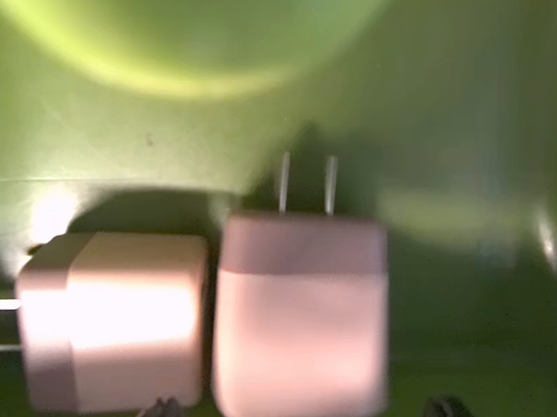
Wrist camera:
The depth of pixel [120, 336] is 133 millimeters.
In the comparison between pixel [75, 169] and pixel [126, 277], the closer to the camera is pixel [126, 277].
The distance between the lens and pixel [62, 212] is 158 millimeters.
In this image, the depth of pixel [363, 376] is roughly 124 millimeters.
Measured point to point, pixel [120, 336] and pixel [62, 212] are 49 millimeters apart.
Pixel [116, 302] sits 131 millimeters from the camera.
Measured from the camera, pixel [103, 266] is 134 millimeters away.
